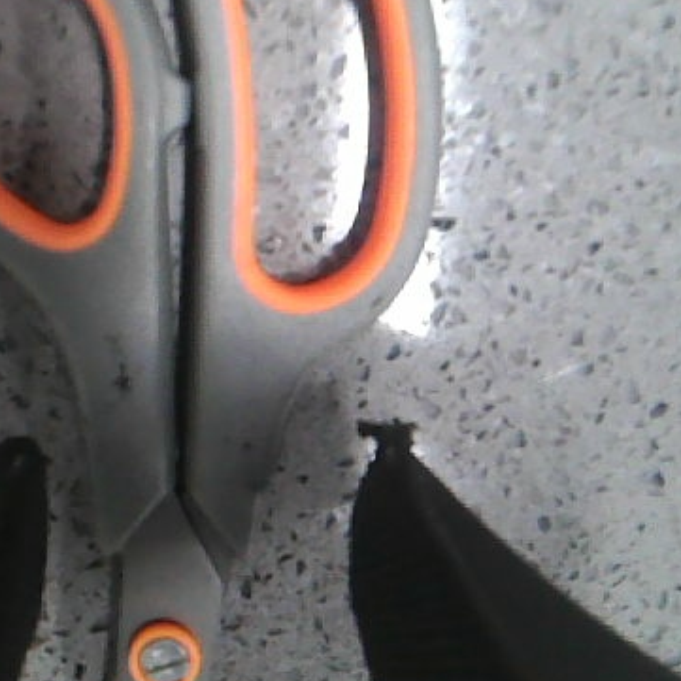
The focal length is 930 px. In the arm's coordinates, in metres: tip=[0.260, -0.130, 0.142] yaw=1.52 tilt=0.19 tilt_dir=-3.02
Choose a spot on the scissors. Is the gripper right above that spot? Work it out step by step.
Scissors: at (127, 310)
Where the gripper would land: (205, 458)
Gap right in the image ≈ -0.012 m
Gap up in the image ≈ 0.020 m
Image right, in the arm's axes = (cos(yaw), sin(yaw)) = (cos(1.52), sin(1.52)) = (0.051, 0.999)
Image up, in the arm's axes = (-sin(yaw), cos(yaw)) = (-0.999, 0.051)
Move = gap right × image right + gap up × image up = -0.012 × (0.051, 0.999) + 0.020 × (-0.999, 0.051) = (-0.021, -0.011) m
Target = tip + move = (0.260, -0.130) + (-0.021, -0.011) = (0.239, -0.141) m
Length of the move = √((-0.021)² + (-0.011)²) = 0.024 m
Lined up (within 0.02 m)? 0.024 ≥ 0.02, so no
